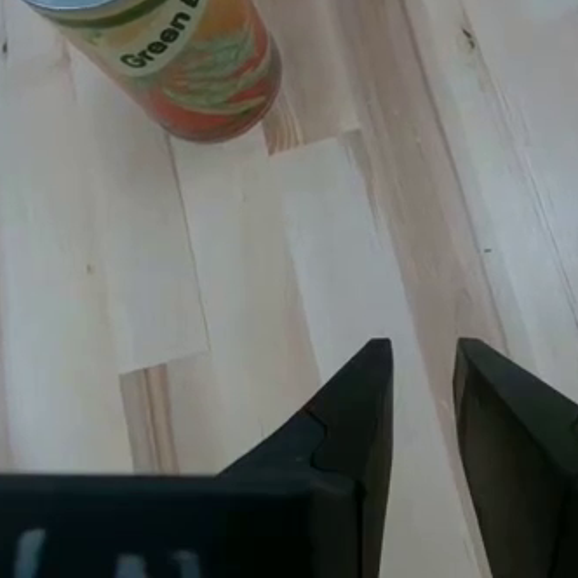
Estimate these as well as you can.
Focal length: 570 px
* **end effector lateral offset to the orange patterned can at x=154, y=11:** Left by 0.079 m.
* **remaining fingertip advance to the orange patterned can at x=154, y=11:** 0.097 m.
